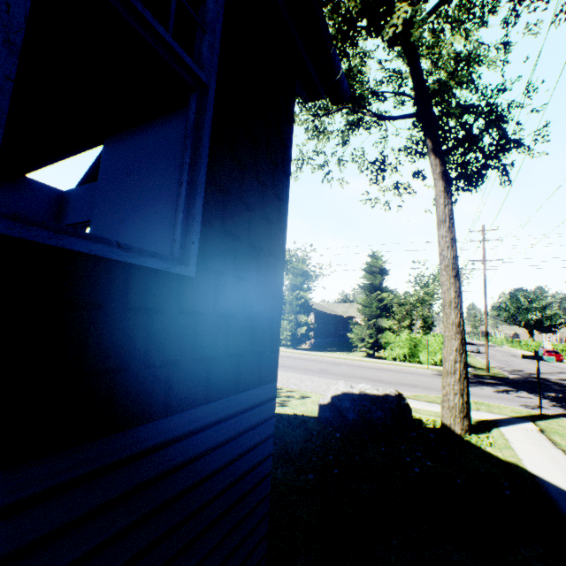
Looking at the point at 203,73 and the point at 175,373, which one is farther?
the point at 203,73

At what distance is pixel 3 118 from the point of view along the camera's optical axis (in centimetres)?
101

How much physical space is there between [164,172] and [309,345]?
35.3 metres

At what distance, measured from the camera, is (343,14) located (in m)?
11.4

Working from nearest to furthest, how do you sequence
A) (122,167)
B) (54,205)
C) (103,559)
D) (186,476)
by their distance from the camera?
(103,559), (186,476), (122,167), (54,205)

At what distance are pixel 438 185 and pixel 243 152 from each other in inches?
386

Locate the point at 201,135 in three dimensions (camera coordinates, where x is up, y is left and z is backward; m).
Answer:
(0.96, 0.53, -1.84)

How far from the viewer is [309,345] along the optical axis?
34969 millimetres

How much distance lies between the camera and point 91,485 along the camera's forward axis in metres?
1.23

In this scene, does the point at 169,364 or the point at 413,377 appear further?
the point at 413,377

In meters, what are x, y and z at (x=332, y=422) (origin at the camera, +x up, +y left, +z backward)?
(-4.28, -1.51, -8.70)

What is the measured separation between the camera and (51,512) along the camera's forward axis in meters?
1.10

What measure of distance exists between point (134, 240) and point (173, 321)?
2.60 m

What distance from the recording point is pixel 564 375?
24219 millimetres

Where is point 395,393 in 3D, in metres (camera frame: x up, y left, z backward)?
(-3.52, -3.57, -8.97)

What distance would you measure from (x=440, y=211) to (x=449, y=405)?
6325mm

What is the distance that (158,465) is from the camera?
5.01 feet

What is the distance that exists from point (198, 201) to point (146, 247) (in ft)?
7.13

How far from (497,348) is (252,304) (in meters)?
84.5

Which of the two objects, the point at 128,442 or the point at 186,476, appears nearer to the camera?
the point at 128,442

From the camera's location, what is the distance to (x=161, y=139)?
378 cm

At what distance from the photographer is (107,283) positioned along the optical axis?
129cm

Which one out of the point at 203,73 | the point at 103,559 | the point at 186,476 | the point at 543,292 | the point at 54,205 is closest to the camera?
the point at 103,559
